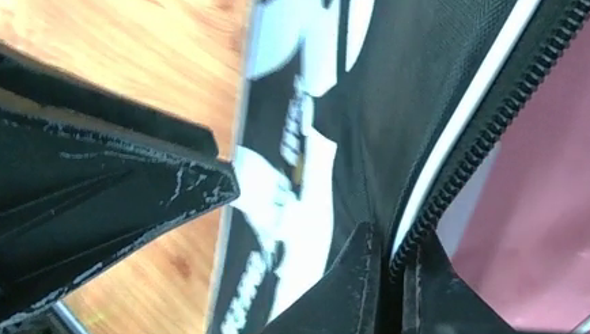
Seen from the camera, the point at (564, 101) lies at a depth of 17.1 cm.
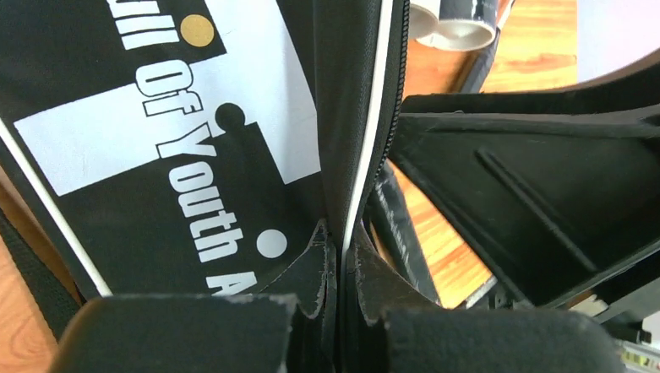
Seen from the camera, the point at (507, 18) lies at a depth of 42.6 cm.
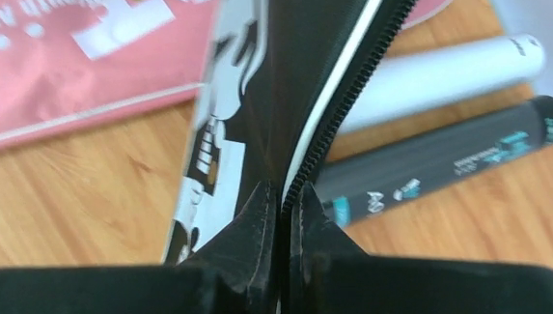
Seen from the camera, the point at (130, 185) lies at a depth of 36.5 cm.
